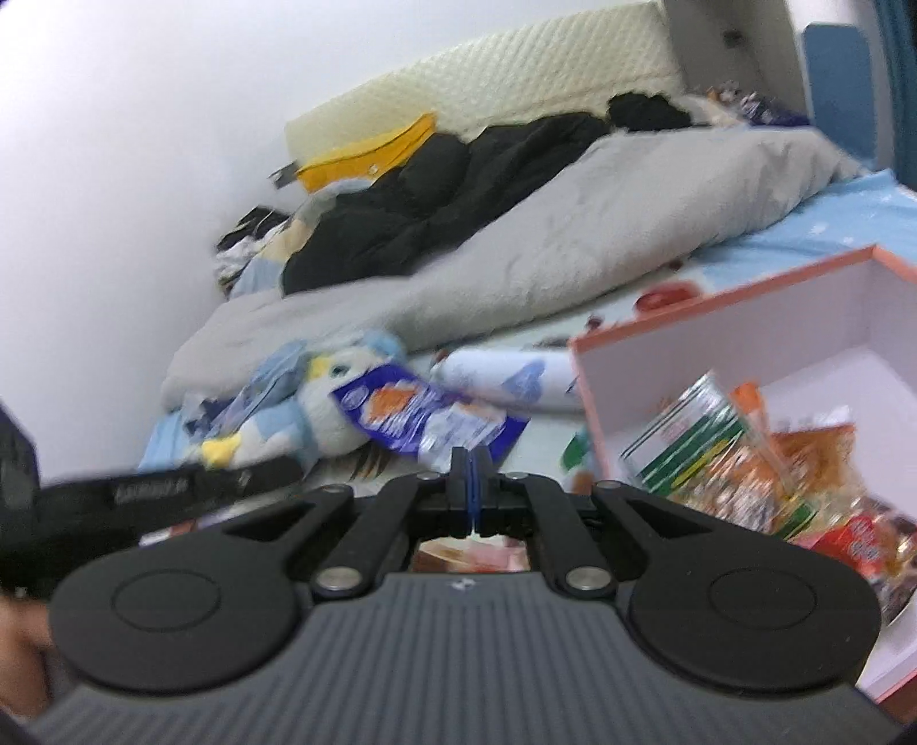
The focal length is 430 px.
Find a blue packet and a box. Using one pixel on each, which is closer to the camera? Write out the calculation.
Blue packet: pixel (418, 420), depth ≈ 40.9 cm
Box: pixel (826, 334), depth ≈ 30.2 cm
Comparison: 30.2 < 40.9
Answer: box
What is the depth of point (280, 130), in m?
1.682
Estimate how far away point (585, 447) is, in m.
0.376
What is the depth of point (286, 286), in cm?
84.6
